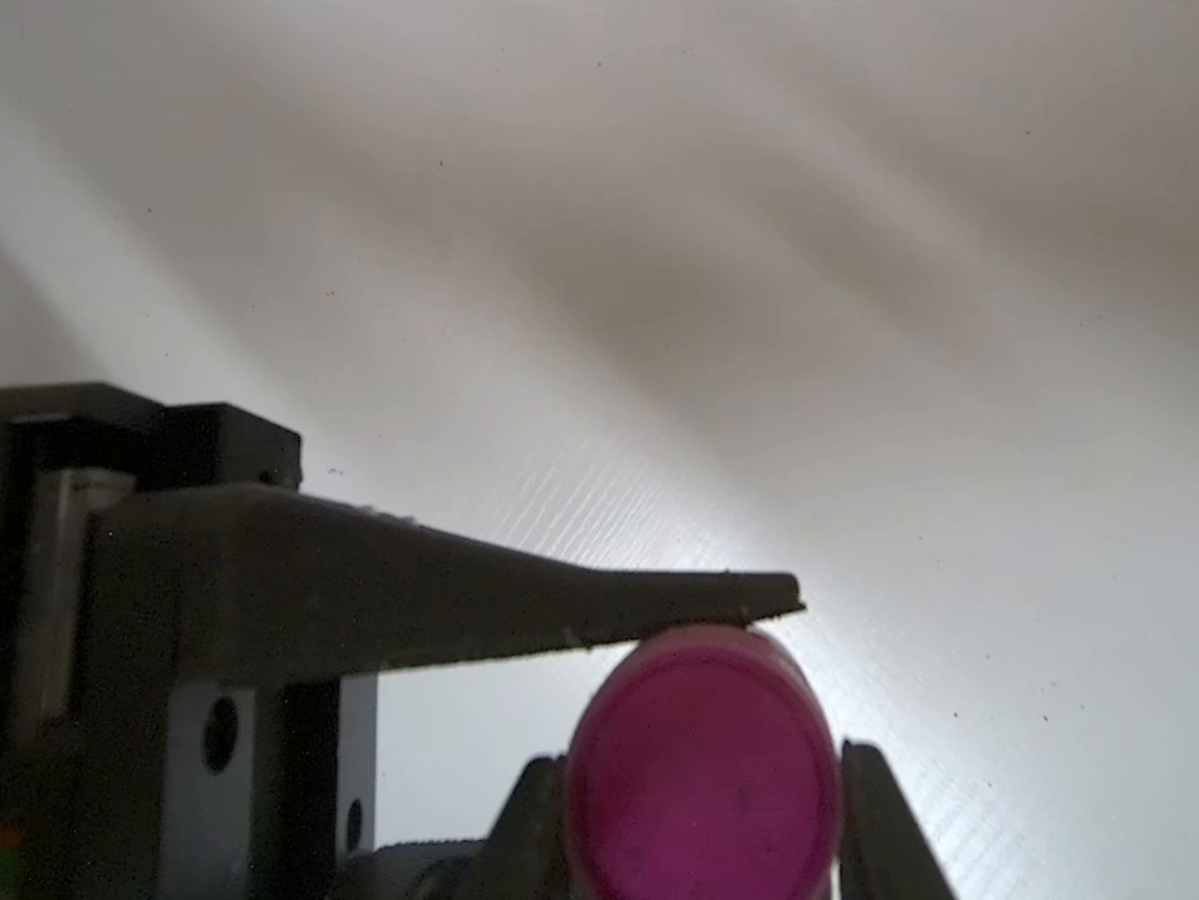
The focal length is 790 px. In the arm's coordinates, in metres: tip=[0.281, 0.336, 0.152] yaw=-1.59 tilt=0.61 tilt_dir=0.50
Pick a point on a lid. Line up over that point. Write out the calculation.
Lid: at (703, 795)
Where the gripper would land: (689, 812)
Offset right in the image ≈ 0.006 m
Offset up in the image ≈ 0.006 m
Image right, in the arm's axes = (cos(yaw), sin(yaw)) = (cos(-1.59), sin(-1.59)) = (-0.019, -1.000)
Image up, in the arm's axes = (-sin(yaw), cos(yaw)) = (1.000, -0.019)
Move = offset right · image right + offset up · image up = 0.006 · (-0.019, -1.000) + 0.006 · (1.000, -0.019) = (0.006, -0.006) m
Target = tip + move = (0.281, 0.336) + (0.006, -0.006) = (0.287, 0.330) m
Length of the move = √(0.006² + (-0.006)²) = 0.008 m
Lined up before moving (within 0.02 m)? 0.008 < 0.02, so yes
